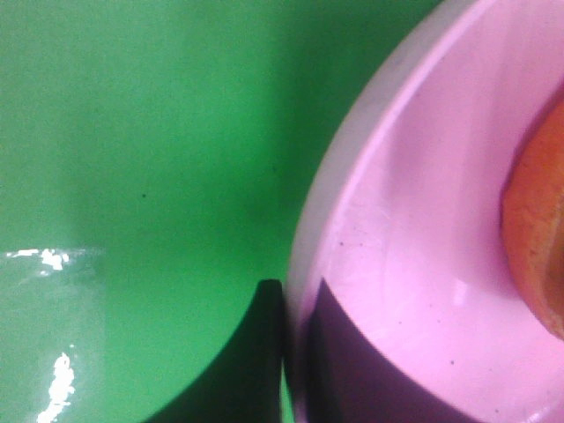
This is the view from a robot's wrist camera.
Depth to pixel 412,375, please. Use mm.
146 millimeters.

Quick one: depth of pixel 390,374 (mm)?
76 millimeters.

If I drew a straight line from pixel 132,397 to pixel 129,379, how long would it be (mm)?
8 millimeters.

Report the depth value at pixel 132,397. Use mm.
158 millimeters.

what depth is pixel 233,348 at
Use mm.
81 millimeters.

